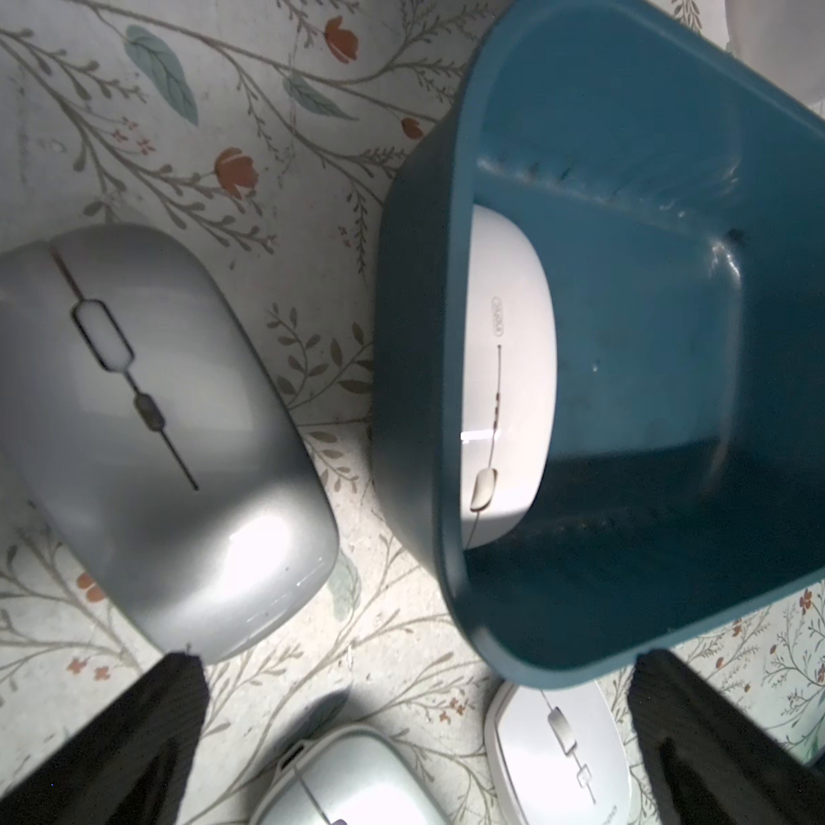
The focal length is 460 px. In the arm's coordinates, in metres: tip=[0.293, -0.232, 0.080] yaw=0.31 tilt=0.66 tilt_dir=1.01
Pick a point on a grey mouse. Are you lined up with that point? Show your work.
Grey mouse: at (137, 436)
Going straight down, the gripper lands at: (325, 583)
Offset right in the picture ≈ -0.046 m
Offset up in the picture ≈ 0.045 m
Picture right, in the arm's axes = (cos(yaw), sin(yaw)) = (cos(0.31), sin(0.31)) = (0.952, 0.305)
Picture up, in the arm's axes = (-sin(yaw), cos(yaw)) = (-0.305, 0.952)
Move = offset right × picture right + offset up × picture up = -0.046 × (0.952, 0.305) + 0.045 × (-0.305, 0.952) = (-0.058, 0.029) m
New position = tip + move = (0.293, -0.232) + (-0.058, 0.029) = (0.235, -0.203) m
Distance to move = √((-0.058)² + 0.029²) = 0.065 m
Lined up (within 0.02 m)? 0.065 ≥ 0.02, so no
